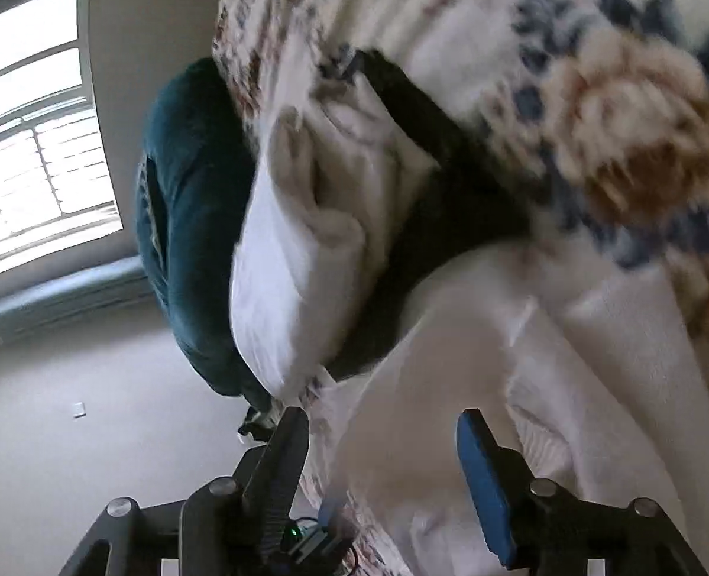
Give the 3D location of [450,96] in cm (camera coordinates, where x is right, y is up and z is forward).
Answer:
(6.3, 13.2, 21.7)

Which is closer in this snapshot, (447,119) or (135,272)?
(447,119)

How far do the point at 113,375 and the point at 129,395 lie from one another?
171 millimetres

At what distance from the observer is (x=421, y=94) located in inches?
9.13

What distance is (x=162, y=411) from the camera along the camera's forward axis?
1879 millimetres

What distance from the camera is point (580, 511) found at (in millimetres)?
59

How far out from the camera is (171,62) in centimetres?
117.6

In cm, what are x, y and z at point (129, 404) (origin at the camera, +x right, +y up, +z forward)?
(-138.4, -66.6, 181.6)

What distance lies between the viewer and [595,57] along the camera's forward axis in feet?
0.425

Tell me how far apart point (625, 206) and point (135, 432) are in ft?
7.634

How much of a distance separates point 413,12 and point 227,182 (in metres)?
0.478

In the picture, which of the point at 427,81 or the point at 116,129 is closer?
the point at 427,81

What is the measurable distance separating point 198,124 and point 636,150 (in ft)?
2.432

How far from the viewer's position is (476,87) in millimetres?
201

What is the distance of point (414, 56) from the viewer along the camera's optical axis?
23.1cm

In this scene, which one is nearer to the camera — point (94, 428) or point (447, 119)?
point (447, 119)

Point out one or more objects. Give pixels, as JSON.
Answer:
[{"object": "pale folded mass", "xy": [479, 371]}]

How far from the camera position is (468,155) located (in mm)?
219
